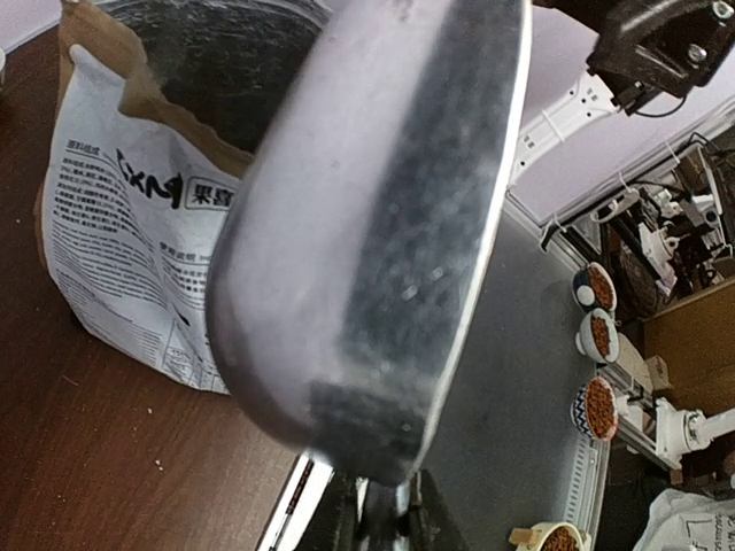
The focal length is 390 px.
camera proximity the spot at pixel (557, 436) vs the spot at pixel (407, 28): spot at pixel (407, 28)
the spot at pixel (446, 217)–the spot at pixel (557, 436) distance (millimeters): 644
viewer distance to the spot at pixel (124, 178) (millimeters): 144
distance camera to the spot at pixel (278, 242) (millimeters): 66
